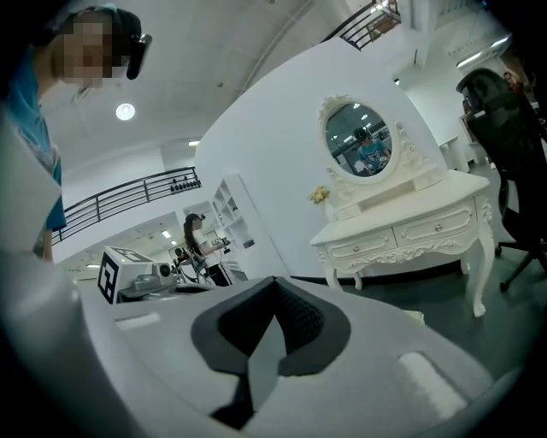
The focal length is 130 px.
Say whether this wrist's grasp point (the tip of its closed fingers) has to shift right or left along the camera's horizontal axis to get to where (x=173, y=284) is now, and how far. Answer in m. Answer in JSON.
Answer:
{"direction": "left", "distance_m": 0.138}

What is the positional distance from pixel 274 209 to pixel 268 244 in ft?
1.821

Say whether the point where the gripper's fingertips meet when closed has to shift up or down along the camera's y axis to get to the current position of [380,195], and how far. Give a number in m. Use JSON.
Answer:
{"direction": "up", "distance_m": 0.184}

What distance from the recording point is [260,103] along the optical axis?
1159 mm

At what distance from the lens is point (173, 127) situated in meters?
3.208

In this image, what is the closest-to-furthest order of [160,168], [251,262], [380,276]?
[380,276] → [251,262] → [160,168]

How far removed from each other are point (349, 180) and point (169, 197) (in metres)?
3.876

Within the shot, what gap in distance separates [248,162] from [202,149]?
188.4cm

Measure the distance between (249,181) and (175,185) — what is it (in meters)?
2.905

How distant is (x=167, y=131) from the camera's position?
10.271 feet

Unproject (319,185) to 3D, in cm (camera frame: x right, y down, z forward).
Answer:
(39.3, -26.7, 107.8)

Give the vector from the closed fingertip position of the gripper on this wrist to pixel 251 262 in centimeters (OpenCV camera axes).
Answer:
(-28.8, 56.2, 155.2)

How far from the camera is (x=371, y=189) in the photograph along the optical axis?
77.3 centimetres

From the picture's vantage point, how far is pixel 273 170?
1386mm

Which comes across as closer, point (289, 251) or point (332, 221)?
point (332, 221)

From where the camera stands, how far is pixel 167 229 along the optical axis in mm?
3868

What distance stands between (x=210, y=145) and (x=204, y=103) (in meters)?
3.174

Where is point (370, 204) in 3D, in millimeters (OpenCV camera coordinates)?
(649, -74, 755)

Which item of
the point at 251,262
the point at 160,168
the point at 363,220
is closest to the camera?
the point at 363,220

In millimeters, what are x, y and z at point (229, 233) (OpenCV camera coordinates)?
(-850, 345, 2401)

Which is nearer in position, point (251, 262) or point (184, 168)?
point (251, 262)

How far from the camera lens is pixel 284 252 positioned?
1760mm

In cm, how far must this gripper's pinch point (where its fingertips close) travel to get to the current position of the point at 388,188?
91.1

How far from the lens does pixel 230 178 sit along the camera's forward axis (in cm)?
183.1

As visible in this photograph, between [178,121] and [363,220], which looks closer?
[363,220]

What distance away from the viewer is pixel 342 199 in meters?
0.952

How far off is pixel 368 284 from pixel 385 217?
0.888 m
